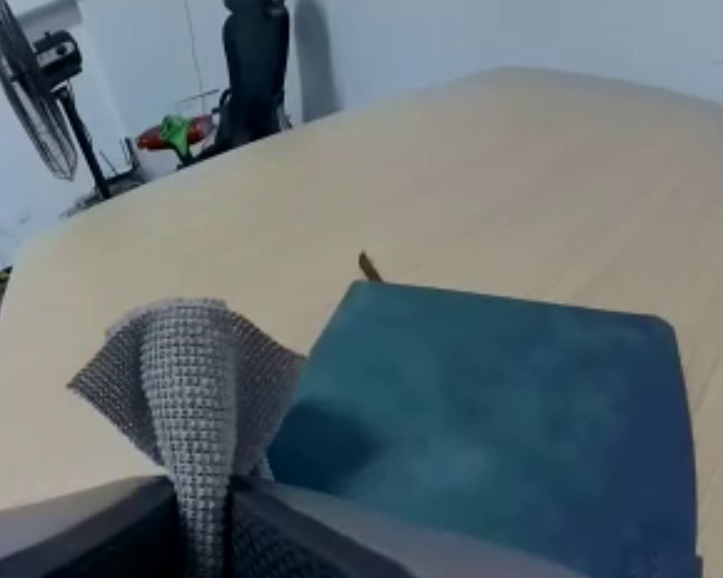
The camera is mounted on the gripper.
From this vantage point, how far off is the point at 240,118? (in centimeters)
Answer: 125.6 centimeters
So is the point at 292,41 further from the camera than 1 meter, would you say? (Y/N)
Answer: Y
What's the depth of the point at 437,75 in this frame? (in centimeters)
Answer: 105.3 centimeters
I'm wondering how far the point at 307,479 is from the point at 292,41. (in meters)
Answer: 1.733 meters
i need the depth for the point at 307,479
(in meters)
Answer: 0.124 meters
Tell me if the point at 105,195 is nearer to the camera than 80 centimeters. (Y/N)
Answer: N
